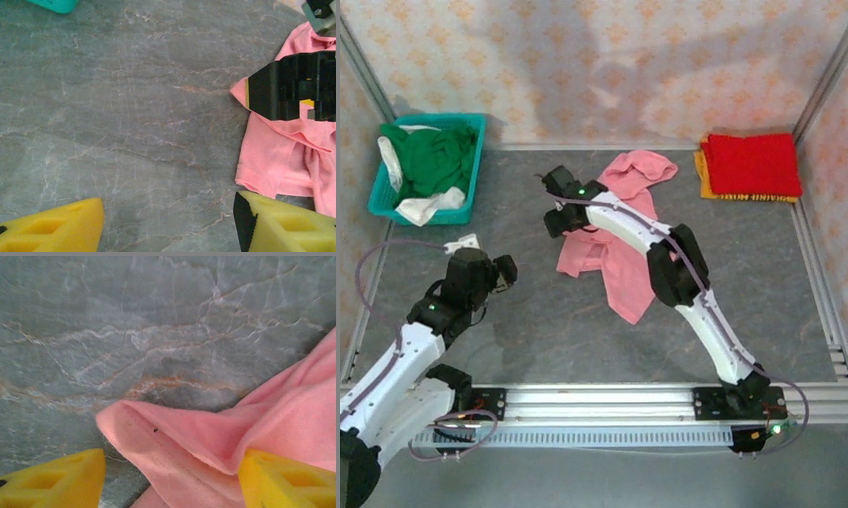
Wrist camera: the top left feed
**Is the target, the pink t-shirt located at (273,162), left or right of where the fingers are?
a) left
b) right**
b)

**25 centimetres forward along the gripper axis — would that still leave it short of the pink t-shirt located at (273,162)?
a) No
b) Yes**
a)

